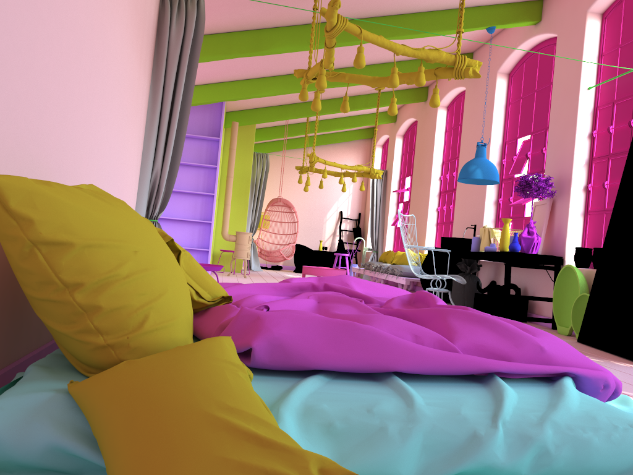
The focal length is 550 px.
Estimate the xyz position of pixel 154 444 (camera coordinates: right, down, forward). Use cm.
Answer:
(-33, 41, 112)

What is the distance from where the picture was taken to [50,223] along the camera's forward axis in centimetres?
145

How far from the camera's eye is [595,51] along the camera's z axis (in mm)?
6179

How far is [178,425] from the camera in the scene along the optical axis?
1.15 meters

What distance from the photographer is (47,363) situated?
5.60 feet

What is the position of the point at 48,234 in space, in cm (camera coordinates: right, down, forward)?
(-71, -2, 145)

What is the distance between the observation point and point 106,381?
4.42ft

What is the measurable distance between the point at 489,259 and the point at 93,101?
16.0 ft

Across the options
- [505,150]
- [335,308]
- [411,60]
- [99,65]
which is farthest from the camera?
[411,60]

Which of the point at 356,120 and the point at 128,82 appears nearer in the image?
the point at 128,82

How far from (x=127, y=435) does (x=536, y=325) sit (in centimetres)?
604

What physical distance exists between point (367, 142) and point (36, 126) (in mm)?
13586

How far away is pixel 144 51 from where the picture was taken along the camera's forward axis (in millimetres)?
4187

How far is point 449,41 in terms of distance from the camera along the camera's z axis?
8.22 metres

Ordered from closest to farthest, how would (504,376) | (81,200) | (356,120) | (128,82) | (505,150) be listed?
(81,200) → (504,376) → (128,82) → (505,150) → (356,120)

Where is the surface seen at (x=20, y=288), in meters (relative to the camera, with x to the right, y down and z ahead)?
(-1.12, 0.17, 2.07)

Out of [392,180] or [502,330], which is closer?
[502,330]

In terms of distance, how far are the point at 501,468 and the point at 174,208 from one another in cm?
841

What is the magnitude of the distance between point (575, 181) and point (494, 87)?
265 cm

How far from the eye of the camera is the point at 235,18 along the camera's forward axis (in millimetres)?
6073

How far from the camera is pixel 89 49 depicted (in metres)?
2.69

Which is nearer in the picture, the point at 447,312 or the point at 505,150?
the point at 447,312

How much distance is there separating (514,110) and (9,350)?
7.57 meters
